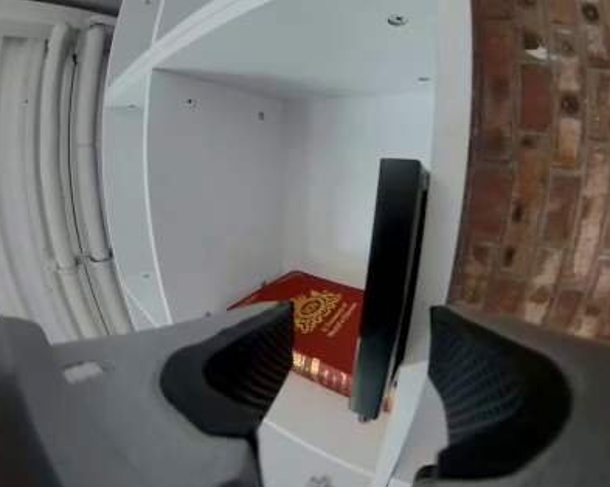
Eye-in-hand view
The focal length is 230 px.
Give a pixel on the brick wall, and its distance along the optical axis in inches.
(567,112), 7.1 inches
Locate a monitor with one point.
Monitor not visible
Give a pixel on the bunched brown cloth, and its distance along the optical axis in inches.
Bunched brown cloth not found
